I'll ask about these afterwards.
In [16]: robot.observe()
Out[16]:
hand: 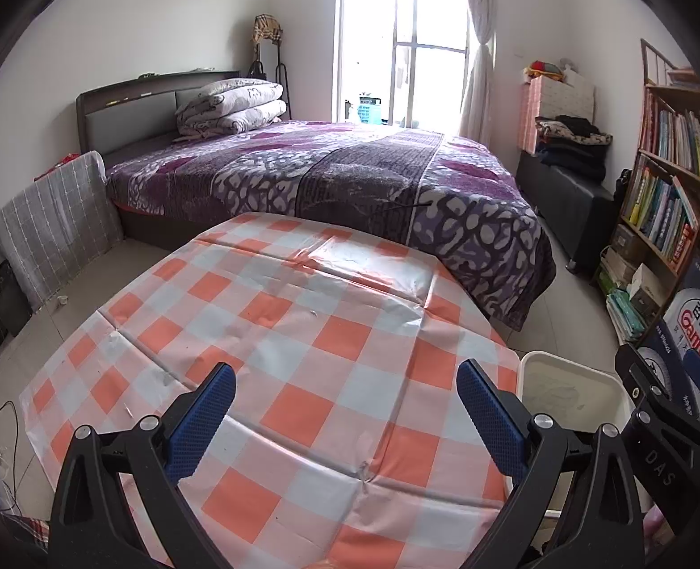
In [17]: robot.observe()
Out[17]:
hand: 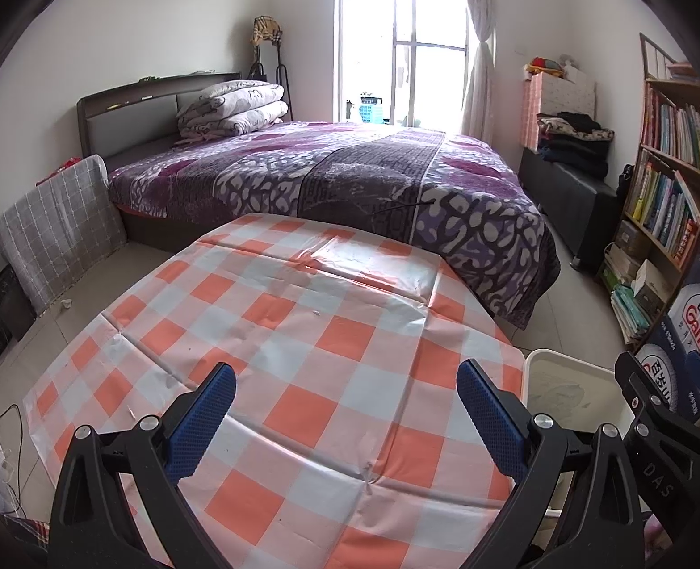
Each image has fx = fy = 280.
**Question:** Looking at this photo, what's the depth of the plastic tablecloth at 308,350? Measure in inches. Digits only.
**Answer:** 12.1

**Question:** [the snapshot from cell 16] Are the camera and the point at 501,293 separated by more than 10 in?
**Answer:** yes

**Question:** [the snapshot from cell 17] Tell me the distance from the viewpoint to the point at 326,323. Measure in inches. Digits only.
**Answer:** 13.5

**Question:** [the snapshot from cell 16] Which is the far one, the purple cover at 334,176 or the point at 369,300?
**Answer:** purple cover at 334,176

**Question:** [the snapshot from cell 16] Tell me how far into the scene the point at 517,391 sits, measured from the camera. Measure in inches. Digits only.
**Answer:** 10.4

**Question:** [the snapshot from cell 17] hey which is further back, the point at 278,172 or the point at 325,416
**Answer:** point at 278,172

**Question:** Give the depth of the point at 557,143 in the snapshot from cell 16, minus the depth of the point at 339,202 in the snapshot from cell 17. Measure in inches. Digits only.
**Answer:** 23.2

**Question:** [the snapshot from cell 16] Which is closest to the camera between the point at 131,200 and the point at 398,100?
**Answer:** point at 131,200

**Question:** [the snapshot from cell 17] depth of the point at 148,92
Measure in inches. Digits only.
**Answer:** 43.7

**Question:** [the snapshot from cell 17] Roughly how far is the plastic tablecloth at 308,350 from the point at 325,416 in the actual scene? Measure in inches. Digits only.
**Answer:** 3.4

